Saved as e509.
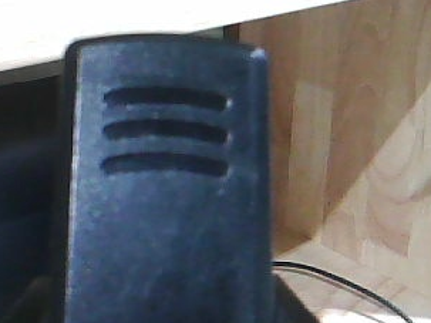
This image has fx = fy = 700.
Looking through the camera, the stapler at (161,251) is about 10 cm away.
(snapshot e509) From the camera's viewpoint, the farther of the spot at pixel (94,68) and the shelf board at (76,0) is the shelf board at (76,0).
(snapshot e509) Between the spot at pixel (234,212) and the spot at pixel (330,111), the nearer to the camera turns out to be the spot at pixel (234,212).
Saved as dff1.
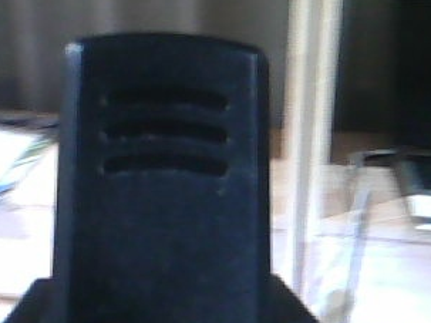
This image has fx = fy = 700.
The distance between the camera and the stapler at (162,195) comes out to 10 cm.
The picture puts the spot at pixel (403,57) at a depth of 101 cm.
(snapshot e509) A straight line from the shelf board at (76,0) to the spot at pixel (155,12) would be 4 cm long.
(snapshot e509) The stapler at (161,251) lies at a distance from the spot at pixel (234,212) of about 1 cm.
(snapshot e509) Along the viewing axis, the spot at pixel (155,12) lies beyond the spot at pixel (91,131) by 23 cm.
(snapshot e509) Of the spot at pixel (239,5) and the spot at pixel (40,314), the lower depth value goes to the spot at pixel (40,314).
